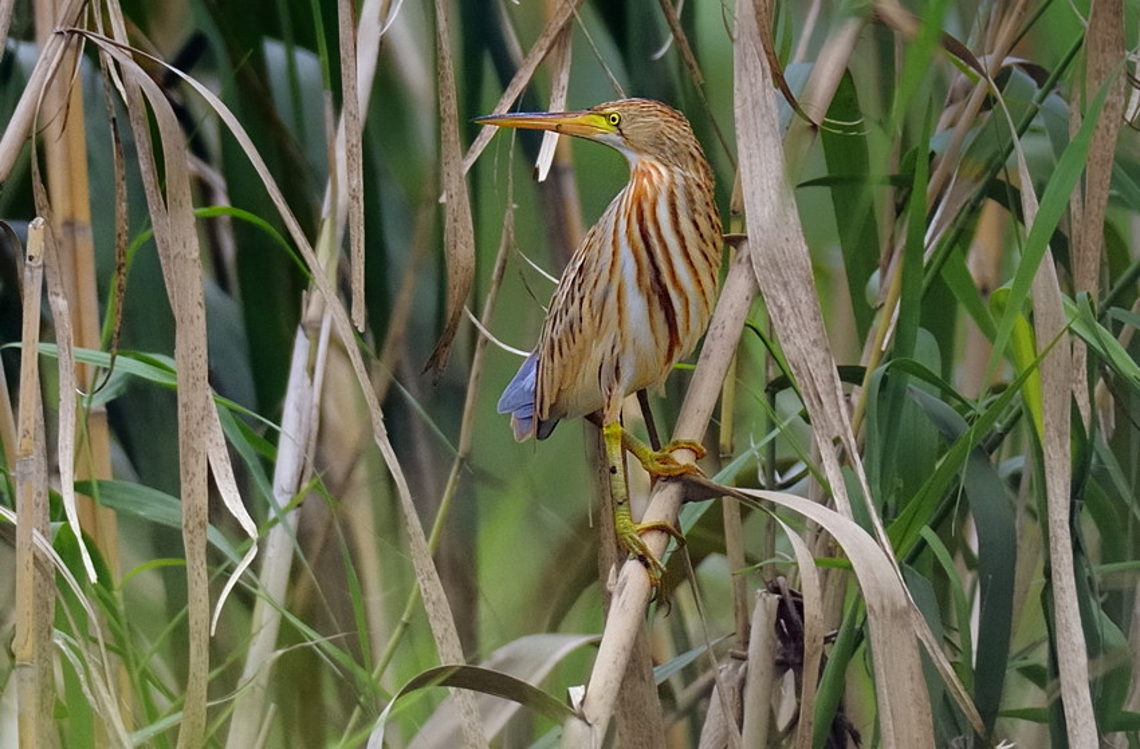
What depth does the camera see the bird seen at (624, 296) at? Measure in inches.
Around 28.2 inches.
